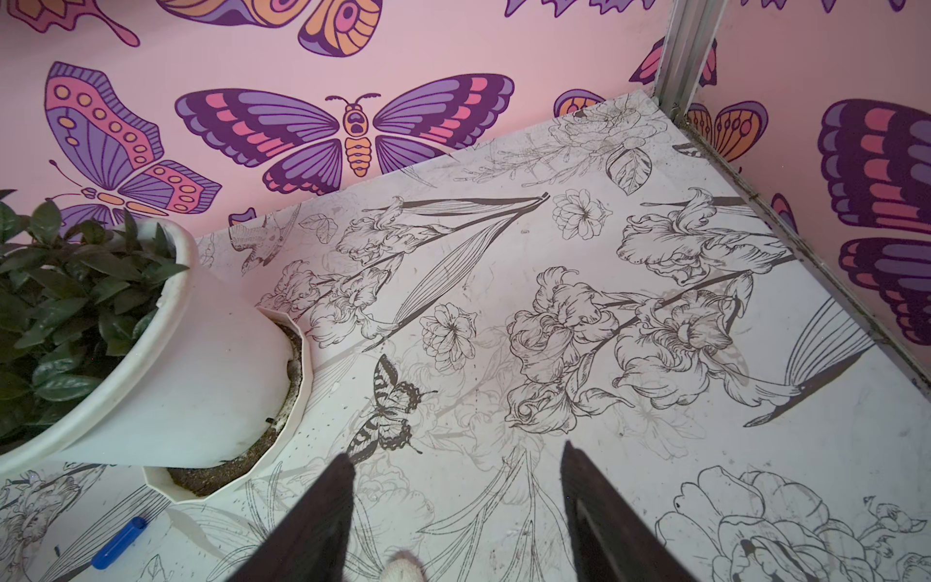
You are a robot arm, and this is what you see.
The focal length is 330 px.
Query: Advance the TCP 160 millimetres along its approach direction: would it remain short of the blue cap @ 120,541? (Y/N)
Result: N.
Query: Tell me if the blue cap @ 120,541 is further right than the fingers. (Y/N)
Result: N.
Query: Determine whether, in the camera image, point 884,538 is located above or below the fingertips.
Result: Below.
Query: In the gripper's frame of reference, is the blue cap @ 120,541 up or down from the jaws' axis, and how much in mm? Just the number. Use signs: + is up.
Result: -208
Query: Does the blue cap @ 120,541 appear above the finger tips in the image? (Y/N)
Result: N.
